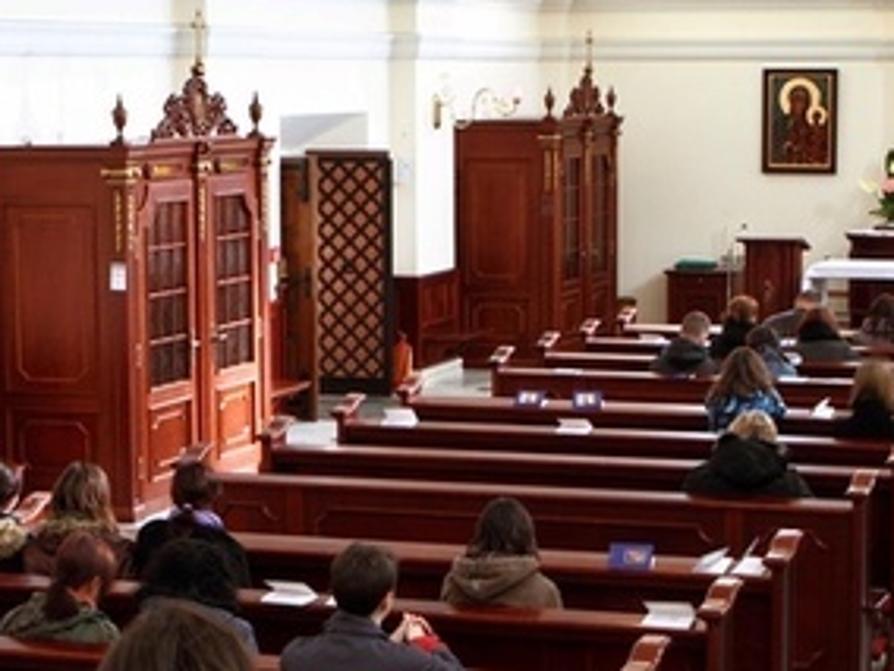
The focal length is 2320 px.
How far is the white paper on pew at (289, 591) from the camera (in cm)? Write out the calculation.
Edge pixels: (265, 591), (317, 596)
True size ≈ 18.8 cm
Size in the image = √((317 - 265)² + (596 - 591)²) = 52 px
Depth = focal length · true size / size in the image = 2320 · 18.8 / 52 = 838.8 cm
